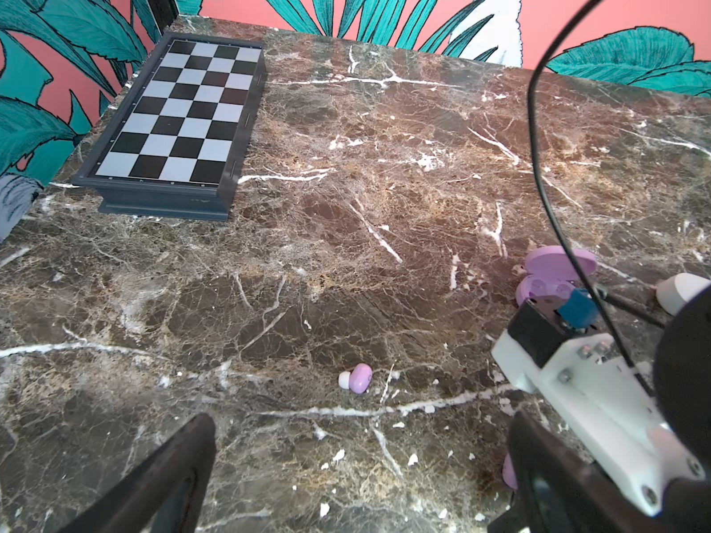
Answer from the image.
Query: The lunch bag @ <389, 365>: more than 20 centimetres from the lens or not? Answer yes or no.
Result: Not in the image.
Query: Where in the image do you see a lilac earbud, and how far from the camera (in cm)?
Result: <356, 378>, 23.6 centimetres
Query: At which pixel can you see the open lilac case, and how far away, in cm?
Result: <553, 276>, 28.4 centimetres
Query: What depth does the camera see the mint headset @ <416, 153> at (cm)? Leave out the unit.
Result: Not in the image.
